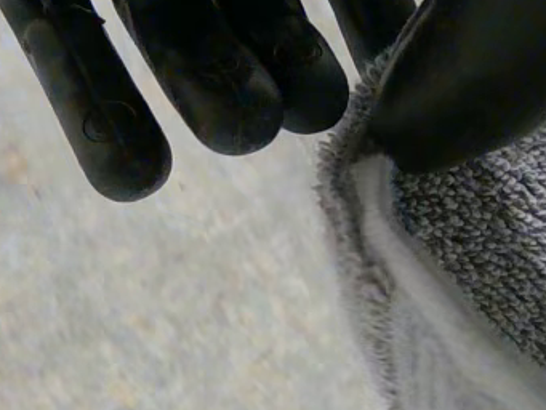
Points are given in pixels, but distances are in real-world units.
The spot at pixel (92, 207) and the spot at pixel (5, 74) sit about 0.14 meters from each other.
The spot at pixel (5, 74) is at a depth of 0.55 meters.
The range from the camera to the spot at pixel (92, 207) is 0.56 meters.
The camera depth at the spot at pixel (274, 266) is 0.61 meters.
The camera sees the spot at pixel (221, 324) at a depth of 0.59 meters.
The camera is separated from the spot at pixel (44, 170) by 0.55 meters.
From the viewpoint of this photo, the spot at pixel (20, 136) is 0.55 meters away.
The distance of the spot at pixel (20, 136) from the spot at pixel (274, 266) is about 0.25 meters.
